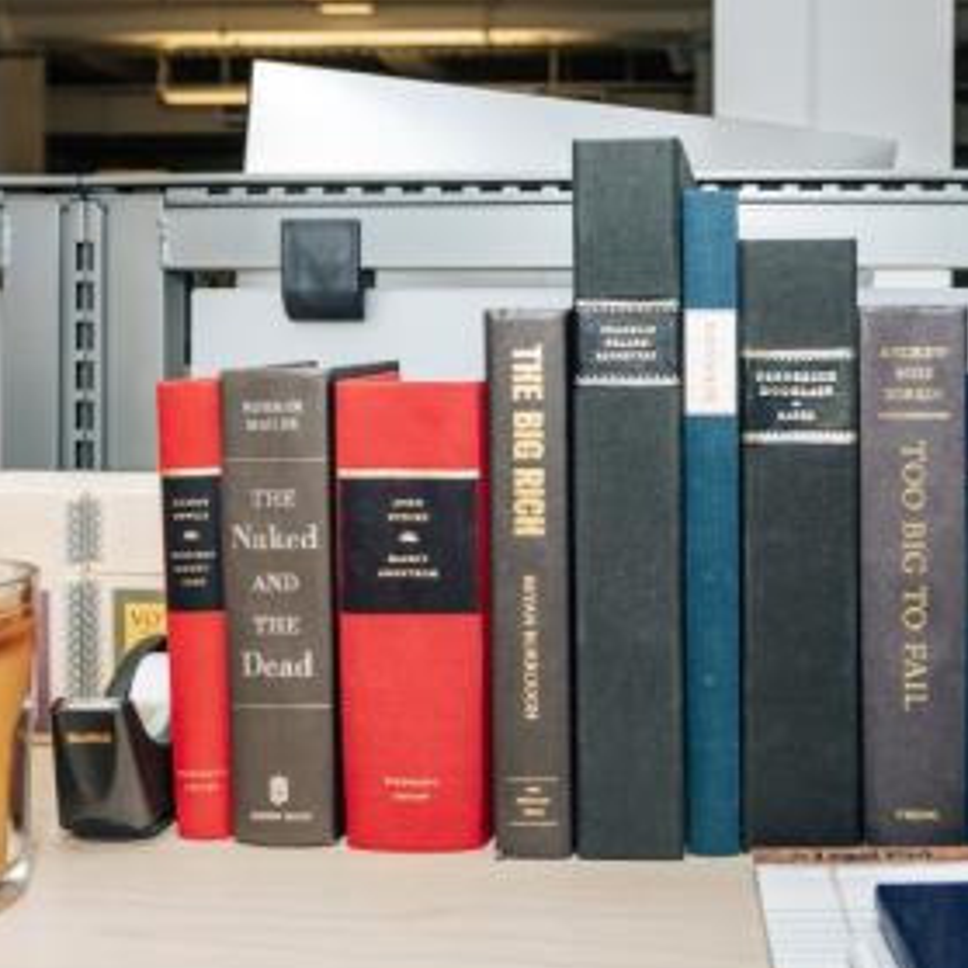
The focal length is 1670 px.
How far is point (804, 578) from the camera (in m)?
0.78
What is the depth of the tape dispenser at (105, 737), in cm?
80.7
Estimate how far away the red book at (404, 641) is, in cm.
79.2
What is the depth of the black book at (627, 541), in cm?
77.8
